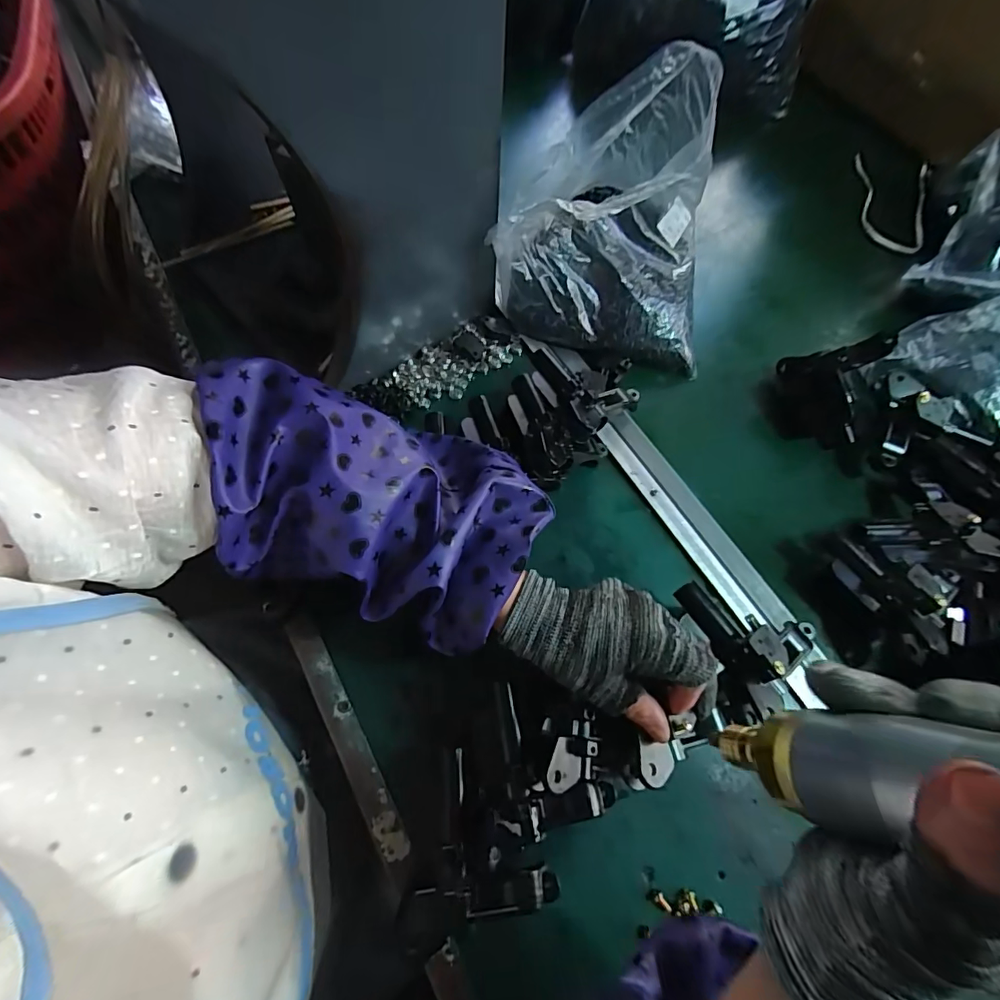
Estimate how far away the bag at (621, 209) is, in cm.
40.6
